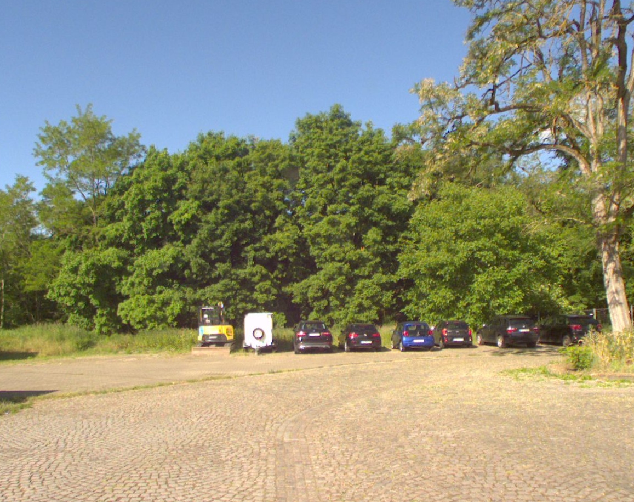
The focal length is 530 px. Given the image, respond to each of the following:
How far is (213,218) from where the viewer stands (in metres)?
38.3

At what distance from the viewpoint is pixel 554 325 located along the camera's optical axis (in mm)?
28578

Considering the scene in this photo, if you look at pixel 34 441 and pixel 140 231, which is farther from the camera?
pixel 140 231

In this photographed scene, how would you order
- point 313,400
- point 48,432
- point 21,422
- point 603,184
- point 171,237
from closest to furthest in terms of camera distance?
point 48,432 < point 21,422 < point 313,400 < point 603,184 < point 171,237

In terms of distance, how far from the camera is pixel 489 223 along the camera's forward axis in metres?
33.5

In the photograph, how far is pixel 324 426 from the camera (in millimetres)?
7676

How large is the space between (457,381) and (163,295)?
92.6 ft

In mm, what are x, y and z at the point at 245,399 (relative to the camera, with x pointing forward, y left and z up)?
(10637, 1528, -3024)

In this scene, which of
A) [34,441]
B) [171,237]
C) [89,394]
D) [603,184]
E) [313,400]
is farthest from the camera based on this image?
[171,237]

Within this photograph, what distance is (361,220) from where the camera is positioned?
149 feet

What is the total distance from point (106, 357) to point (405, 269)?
67.7 feet

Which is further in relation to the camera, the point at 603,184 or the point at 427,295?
the point at 427,295

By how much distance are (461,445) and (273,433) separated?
8.54 ft

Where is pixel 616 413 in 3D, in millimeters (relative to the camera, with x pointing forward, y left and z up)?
(7424, -4112, -2238)

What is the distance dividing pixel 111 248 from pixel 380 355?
25.8m

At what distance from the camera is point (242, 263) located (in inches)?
1643

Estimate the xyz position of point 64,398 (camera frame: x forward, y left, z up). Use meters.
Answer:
(11.85, 6.01, -3.41)

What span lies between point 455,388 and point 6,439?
8549mm

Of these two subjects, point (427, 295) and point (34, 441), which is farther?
point (427, 295)

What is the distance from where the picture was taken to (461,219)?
3563 cm

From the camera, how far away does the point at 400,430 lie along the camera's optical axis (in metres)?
7.05

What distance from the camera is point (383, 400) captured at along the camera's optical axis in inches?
393

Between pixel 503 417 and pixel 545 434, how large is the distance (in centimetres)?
129
